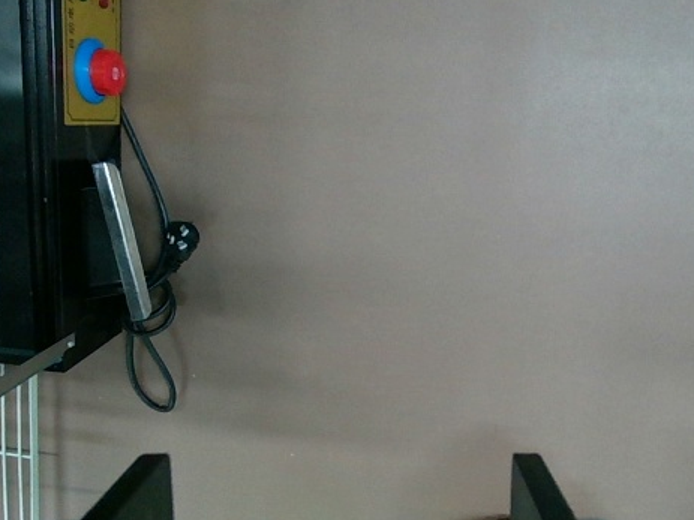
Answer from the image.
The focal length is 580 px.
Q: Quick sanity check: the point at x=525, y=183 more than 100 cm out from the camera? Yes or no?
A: No
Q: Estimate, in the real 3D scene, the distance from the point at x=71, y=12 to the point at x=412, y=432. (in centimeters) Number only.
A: 52.5
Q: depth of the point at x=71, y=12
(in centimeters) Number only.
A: 49.6
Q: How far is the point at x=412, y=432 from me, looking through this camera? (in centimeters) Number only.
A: 65.7
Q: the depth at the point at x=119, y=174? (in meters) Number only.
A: 0.569
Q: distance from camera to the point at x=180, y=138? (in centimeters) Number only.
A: 60.9
